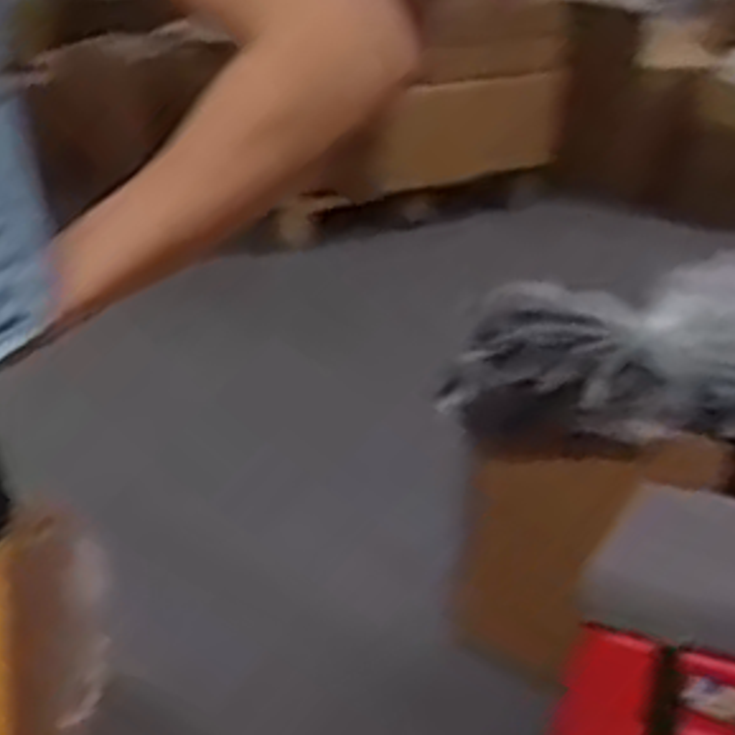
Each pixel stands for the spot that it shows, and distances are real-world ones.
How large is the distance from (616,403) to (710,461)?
0.147 m

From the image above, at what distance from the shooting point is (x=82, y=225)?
106.3cm

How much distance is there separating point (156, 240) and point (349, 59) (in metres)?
0.296

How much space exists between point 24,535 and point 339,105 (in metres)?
0.914

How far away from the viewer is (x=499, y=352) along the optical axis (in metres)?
2.119

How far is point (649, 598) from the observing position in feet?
5.215

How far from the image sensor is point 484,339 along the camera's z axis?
2.099m

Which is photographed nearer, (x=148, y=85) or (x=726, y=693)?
(x=148, y=85)

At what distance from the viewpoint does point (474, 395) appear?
83.64 inches

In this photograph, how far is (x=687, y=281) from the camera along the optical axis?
7.107ft

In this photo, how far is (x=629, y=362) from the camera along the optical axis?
211.3 centimetres

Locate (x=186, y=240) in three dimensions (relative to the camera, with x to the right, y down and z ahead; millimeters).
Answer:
(-121, -85, 1034)

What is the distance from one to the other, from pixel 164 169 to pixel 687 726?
2.654 ft

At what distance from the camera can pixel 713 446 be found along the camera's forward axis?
6.833ft

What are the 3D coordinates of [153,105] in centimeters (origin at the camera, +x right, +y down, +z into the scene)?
(-12.7, -15.5, 91.7)

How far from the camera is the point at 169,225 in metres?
1.021

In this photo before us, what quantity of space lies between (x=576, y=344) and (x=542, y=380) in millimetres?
65

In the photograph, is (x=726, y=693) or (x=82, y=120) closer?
(x=82, y=120)

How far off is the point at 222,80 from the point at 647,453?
1.485 meters

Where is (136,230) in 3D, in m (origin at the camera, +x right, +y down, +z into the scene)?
(-0.157, -0.093, 1.046)
